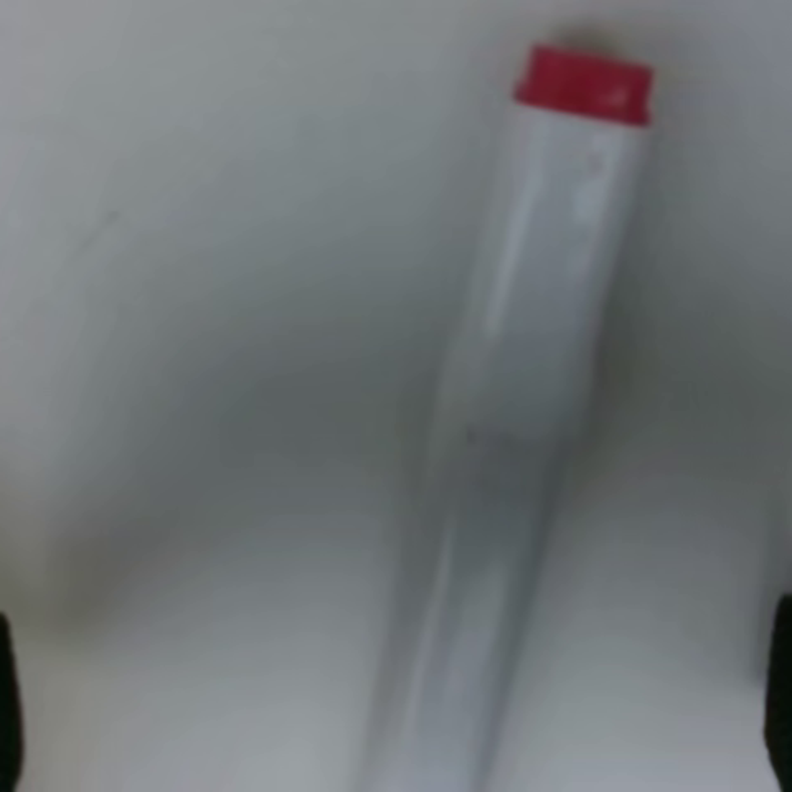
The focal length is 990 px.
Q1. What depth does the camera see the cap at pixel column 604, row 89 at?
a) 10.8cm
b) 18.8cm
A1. a) 10.8cm

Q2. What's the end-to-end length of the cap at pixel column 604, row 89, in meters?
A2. 0.013m

